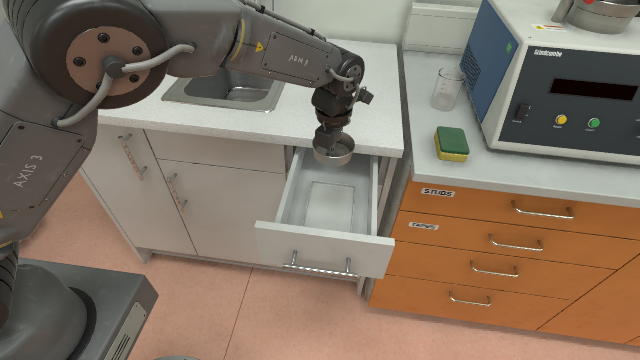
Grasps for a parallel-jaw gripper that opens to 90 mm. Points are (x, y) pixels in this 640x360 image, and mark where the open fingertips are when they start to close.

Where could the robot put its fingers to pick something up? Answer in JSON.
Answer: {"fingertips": [[432, 149], [469, 155]]}

